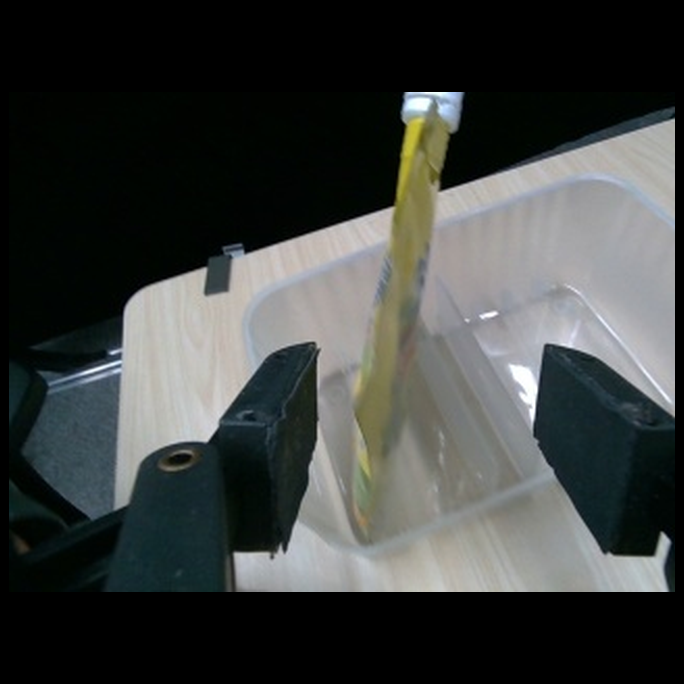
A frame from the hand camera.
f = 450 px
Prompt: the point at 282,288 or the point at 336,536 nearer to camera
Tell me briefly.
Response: That would be the point at 336,536.

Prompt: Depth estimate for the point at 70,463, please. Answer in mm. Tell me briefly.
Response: 1138 millimetres or so.

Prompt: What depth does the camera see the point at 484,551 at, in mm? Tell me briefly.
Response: Somewhere near 243 millimetres.

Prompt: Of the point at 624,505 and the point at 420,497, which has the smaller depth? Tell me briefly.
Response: Should be the point at 624,505.

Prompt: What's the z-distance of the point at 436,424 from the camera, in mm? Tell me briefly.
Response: Around 290 millimetres.

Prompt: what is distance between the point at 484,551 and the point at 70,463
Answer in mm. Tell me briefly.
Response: About 1164 millimetres.

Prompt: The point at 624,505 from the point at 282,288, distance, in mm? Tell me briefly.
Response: Roughly 226 millimetres in a straight line.

